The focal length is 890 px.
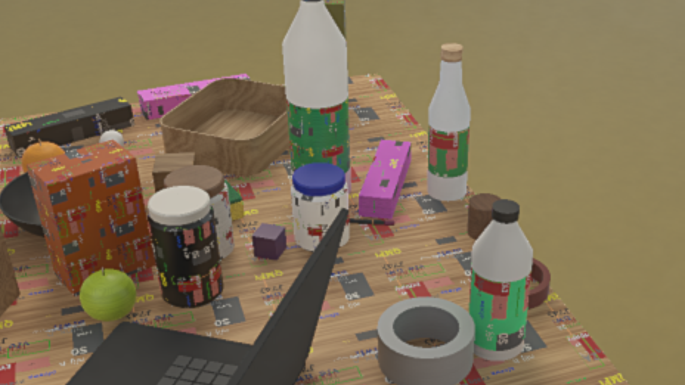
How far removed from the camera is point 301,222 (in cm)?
120.4

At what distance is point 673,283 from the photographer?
8.713 ft

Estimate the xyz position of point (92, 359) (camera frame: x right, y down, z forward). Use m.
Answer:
(-0.280, 0.189, 1.034)

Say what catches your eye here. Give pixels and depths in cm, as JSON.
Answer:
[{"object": "bottle", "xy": [449, 130], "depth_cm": 127.6}, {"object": "box", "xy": [384, 180], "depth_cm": 132.2}, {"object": "block", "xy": [269, 241], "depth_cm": 120.0}]

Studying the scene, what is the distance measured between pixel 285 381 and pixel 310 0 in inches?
21.05

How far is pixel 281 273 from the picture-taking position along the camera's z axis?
3.892 ft

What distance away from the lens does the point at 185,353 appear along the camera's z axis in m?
1.036

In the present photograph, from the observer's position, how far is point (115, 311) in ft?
3.564

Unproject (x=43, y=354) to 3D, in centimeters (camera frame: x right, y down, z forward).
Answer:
(-34.2, 18.8, 106.3)

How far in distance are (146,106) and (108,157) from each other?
46.9 cm

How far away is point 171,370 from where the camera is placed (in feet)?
3.309

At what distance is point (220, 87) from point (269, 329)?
36.08 inches

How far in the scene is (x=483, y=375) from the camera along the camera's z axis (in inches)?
39.24

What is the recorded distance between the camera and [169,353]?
103.7 cm
